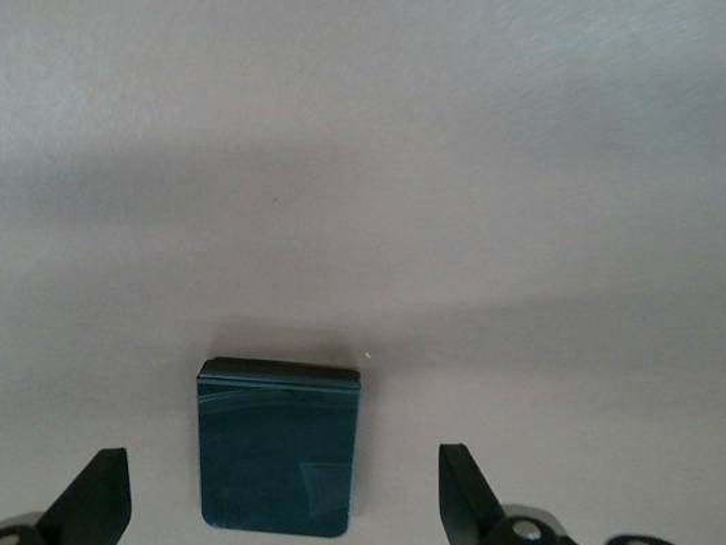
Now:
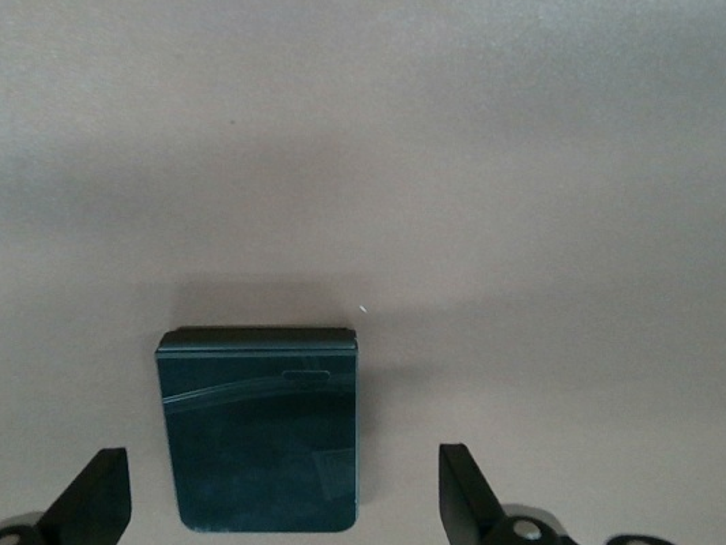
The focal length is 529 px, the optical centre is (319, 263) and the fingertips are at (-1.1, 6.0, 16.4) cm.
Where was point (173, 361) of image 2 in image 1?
[210, 386]
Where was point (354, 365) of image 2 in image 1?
[358, 400]
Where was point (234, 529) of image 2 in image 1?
[246, 527]
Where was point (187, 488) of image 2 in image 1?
[210, 489]
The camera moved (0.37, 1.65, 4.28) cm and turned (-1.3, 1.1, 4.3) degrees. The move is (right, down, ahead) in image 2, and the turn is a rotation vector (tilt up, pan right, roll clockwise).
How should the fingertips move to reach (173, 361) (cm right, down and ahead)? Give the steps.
Match in image 1: (210, 386)
Lens distortion: small
Without the rotation = (210, 386) rotated by (1.3, -1.1, -4.3) degrees = (209, 382)
Shift in x = 209 − 173 = 36 px
Pixels from centre = 209 − 319 = -110 px
Depth = (focal length × move right − pixels from centre × move ahead) / shift = (529 × 0.37 − (-110) × 4.28) / 36 = (195.73 − (-470.8)) / 36 = 666.53 / 36 = 18.5 cm
Right of the camera = (x − centre x) × depth / focal length = (173 − 319) × 18.5 / 529 = -5.1 cm
Down from the camera = (y − centre y) × depth / focal length = (361 − 263) × 18.5 / 529 = 3.4 cm
Offset = (right, down, depth) − fingertips = (-5.1, 3.4, 18.5) − (-1.1, 6.0, 16.4) = (-4.0, -2.6, 2.1) cm
If I closed now, would that point be between the fingertips? no
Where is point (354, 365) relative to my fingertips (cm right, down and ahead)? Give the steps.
Match in image 1: (358, 400)
Lens distortion: small
Without the rotation = (358, 400) rotated by (1.3, -1.1, -4.3) degrees = (357, 384)
Shift in y = 384 − 365 = 19 px
Pixels from centre = 384 − 263 = 121 px
Depth = (focal length × move down − pixels from centre × move ahead) / shift = (529 × 1.65 − 121 × 4.28) / 19 = (872.85 − 517.88) / 19 = 354.97 / 19 = 18.7 cm
Right of the camera = (x − centre x) × depth / focal length = (354 − 319) × 18.7 / 529 = 1.2 cm
Down from the camera = (y − centre y) × depth / focal length = (365 − 263) × 18.7 / 529 = 3.6 cm
Offset = (right, down, depth) − fingertips = (1.2, 3.6, 18.7) − (-1.1, 6.0, 16.4) = (2.3, -2.4, 2.3) cm
If I closed now, would that point be between the fingertips? no
